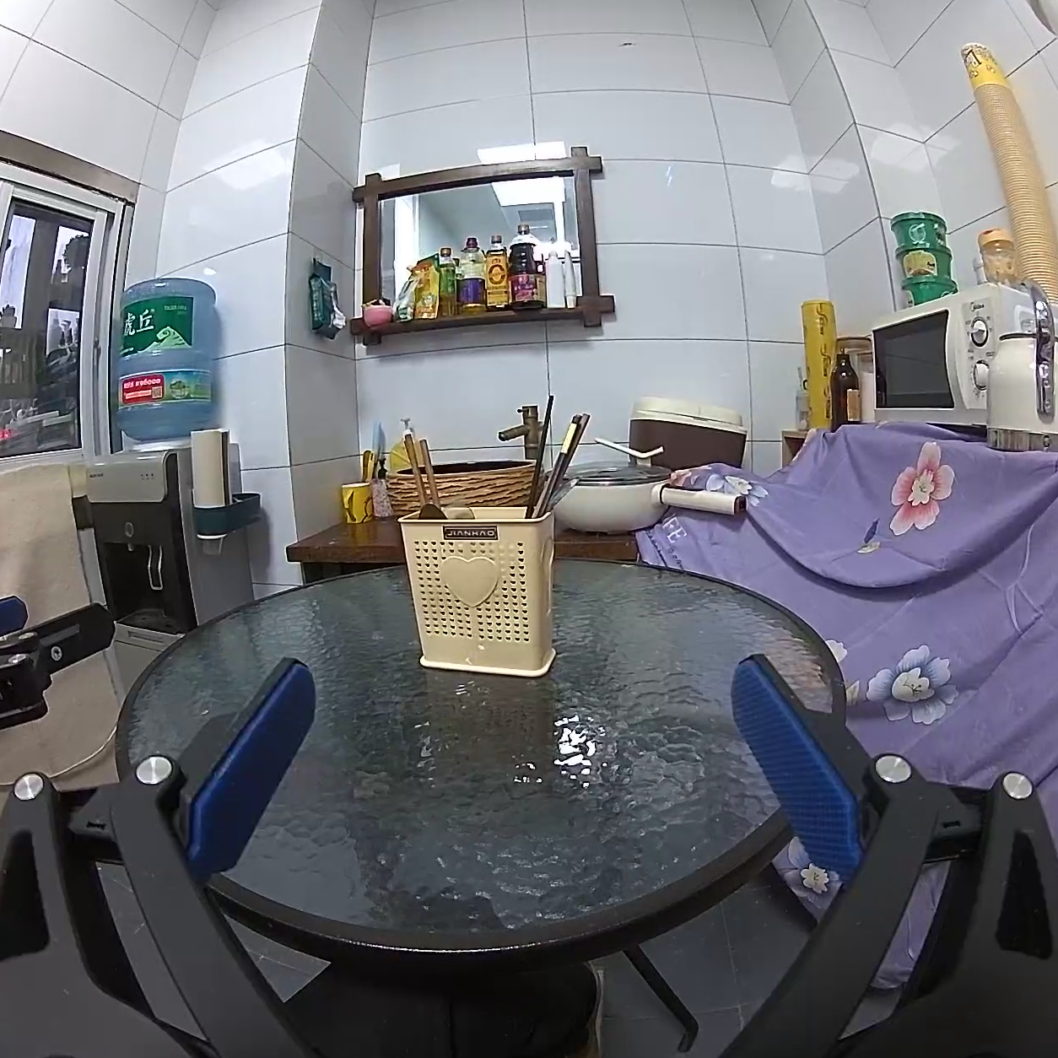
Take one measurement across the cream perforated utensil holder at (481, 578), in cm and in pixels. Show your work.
Actual size ≈ 13.9 cm
Edges: (411, 592), (550, 591)
Size in pixels = √((550 - 411)² + (592 - 591)²) = 139 px
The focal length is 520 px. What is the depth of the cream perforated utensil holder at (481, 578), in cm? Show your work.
Depth = focal length × actual size / size in pixels = 520 × 13.9 / 139 = 52.0 cm
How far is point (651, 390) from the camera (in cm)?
145.0
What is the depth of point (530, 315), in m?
1.377
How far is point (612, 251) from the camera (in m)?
1.395
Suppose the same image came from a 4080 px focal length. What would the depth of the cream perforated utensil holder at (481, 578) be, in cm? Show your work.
Depth = focal length × actual size / size in pixels = 4080 × 13.9 / 139 = 408.0 cm
